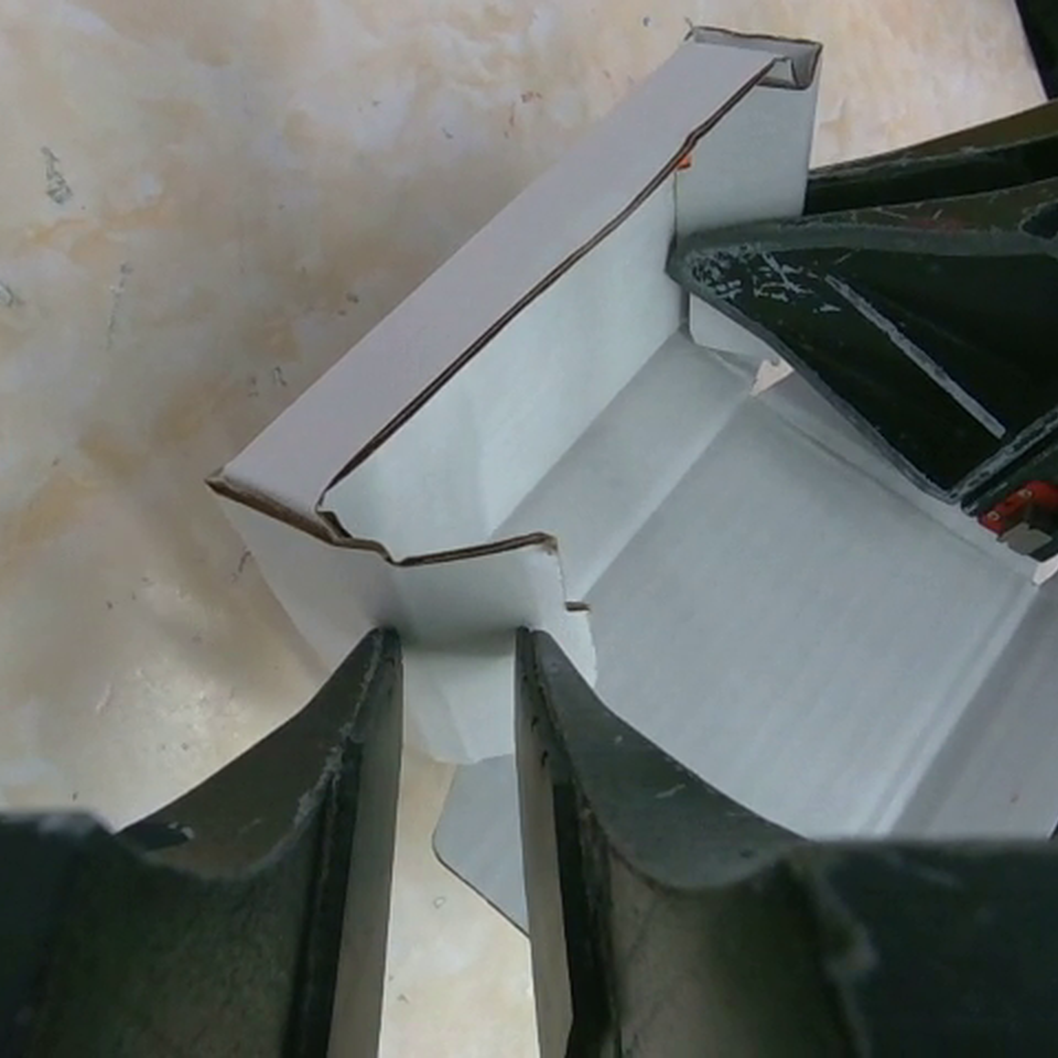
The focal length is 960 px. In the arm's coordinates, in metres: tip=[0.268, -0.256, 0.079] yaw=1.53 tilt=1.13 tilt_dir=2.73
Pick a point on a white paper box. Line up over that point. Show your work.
White paper box: at (534, 468)
Going straight down, the gripper lands at: (456, 653)
Offset right in the picture ≈ 0.046 m
Offset up in the picture ≈ 0.041 m
Picture right, in the arm's axes = (cos(yaw), sin(yaw)) = (cos(1.53), sin(1.53)) = (0.041, 0.999)
Picture up, in the arm's axes = (-sin(yaw), cos(yaw)) = (-0.999, 0.041)
Move = offset right × picture right + offset up × picture up = 0.046 × (0.041, 0.999) + 0.041 × (-0.999, 0.041) = (-0.039, 0.048) m
Goal = tip + move = (0.268, -0.256) + (-0.039, 0.048) = (0.229, -0.208) m
Distance to move = √((-0.039)² + 0.048²) = 0.062 m
Lined up to begin with (within 0.02 m)? 0.062 ≥ 0.02, so no
